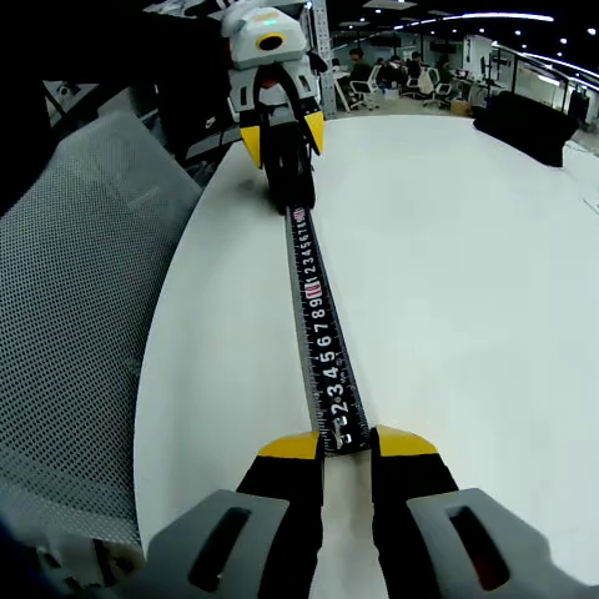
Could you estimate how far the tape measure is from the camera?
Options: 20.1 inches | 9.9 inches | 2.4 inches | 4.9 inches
4.9 inches

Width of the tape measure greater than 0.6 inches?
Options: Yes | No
Yes

